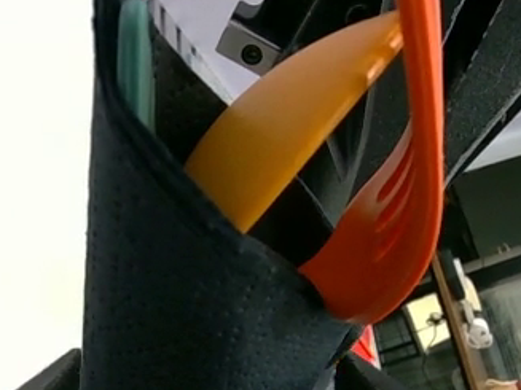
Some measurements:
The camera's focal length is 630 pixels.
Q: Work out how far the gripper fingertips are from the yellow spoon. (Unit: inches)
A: 3.8
